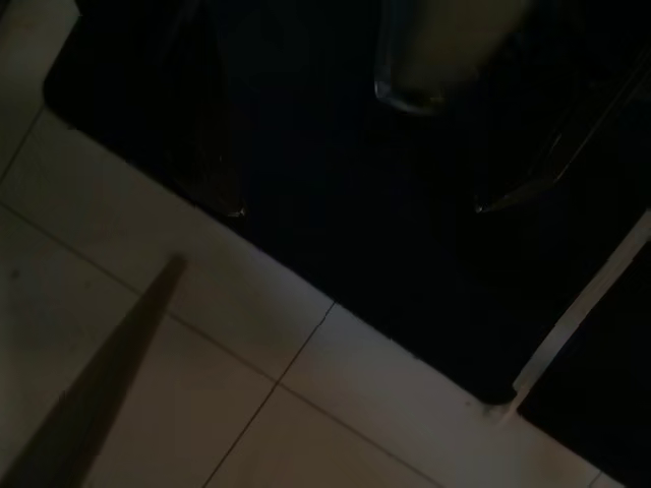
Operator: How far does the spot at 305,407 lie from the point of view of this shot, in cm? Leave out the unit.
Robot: 70.7
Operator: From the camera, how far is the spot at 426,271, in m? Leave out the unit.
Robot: 0.657
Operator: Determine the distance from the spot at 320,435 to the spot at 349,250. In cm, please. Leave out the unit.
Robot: 33.6
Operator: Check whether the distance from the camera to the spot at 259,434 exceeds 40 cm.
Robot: Yes.
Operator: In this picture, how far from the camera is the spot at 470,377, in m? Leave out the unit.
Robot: 0.680
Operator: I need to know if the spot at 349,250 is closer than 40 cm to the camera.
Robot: No.
